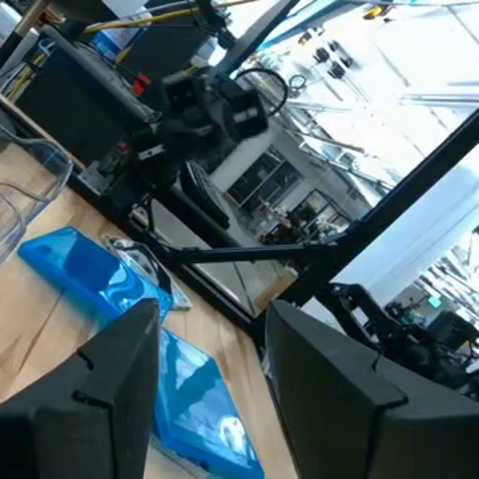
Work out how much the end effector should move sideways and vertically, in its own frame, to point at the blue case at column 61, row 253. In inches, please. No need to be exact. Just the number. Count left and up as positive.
(+5, -4)
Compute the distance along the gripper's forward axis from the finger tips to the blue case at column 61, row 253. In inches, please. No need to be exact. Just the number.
13
